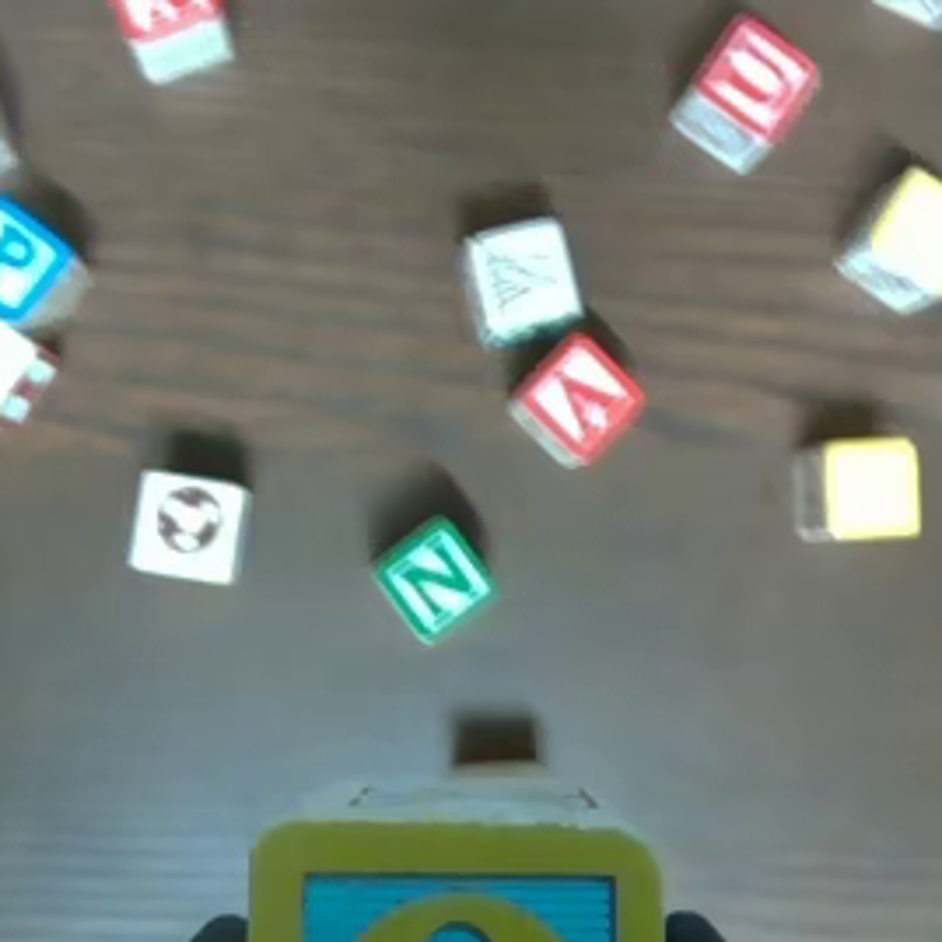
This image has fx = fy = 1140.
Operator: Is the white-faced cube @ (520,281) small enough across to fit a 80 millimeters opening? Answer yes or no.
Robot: Yes
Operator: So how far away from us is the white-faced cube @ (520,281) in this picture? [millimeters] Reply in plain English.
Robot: Somewhere near 356 millimeters.
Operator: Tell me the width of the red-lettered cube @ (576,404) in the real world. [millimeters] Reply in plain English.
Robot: About 34 millimeters, judging by the image.
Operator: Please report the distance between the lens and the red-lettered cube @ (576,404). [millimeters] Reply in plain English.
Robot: It's roughly 358 millimeters from the lens.
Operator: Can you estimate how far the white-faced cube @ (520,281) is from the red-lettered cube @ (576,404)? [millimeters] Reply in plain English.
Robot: Straight line: 42 millimeters.
